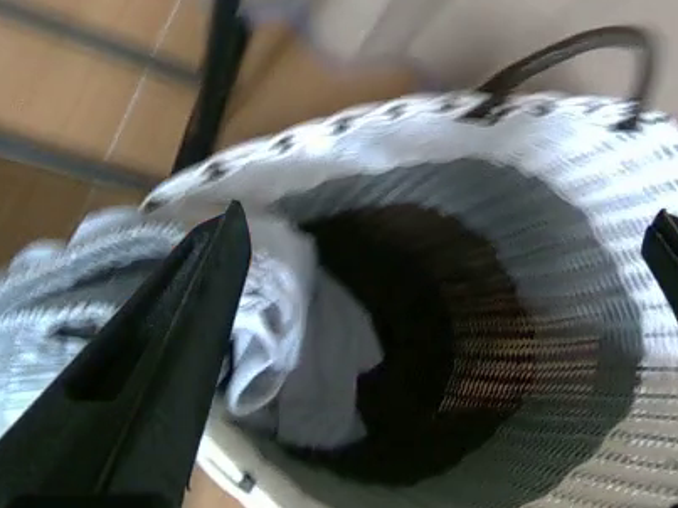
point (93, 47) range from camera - 26.5 in.
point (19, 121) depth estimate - 26.0 in.
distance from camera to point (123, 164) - 27.1 in.
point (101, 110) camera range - 26.7 in.
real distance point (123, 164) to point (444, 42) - 17.6 in.
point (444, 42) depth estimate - 29.2 in.
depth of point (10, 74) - 25.5 in.
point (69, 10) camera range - 26.4 in.
